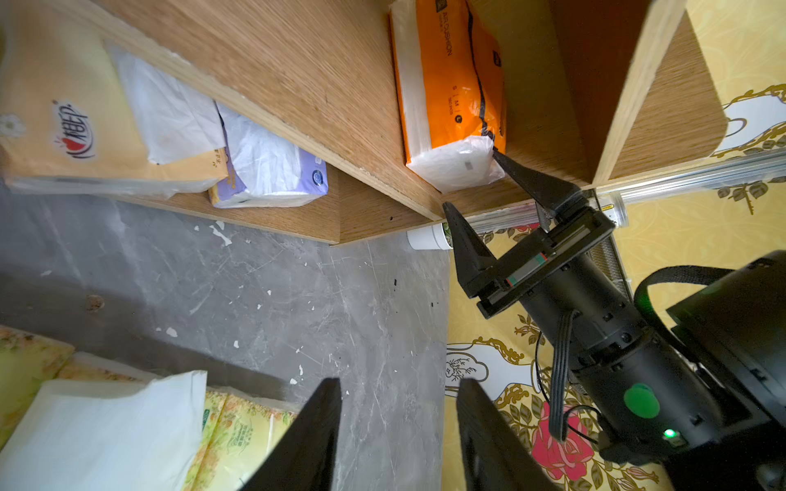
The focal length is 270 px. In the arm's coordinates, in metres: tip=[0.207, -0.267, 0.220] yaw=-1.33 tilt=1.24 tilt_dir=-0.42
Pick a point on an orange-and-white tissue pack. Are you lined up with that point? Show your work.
Orange-and-white tissue pack: at (446, 52)
Going straight down, the gripper lands at: (182, 377)
Offset right in the picture ≈ 0.066 m
Offset up in the picture ≈ 0.230 m
Picture right, in the arm's axes = (cos(yaw), sin(yaw)) = (cos(-1.33), sin(-1.33)) = (0.238, -0.971)
Picture up, in the arm's axes = (-sin(yaw), cos(yaw)) = (0.971, 0.238)
Move = offset right × picture right + offset up × picture up = 0.066 × (0.238, -0.971) + 0.230 × (0.971, 0.238) = (0.239, -0.009) m
Target = tip + move = (0.207, -0.267) + (0.239, -0.009) = (0.446, -0.276) m
Distance to move = √(0.239² + (-0.009)²) = 0.239 m
Lined up (within 0.02 m)? 0.239 ≥ 0.02, so no
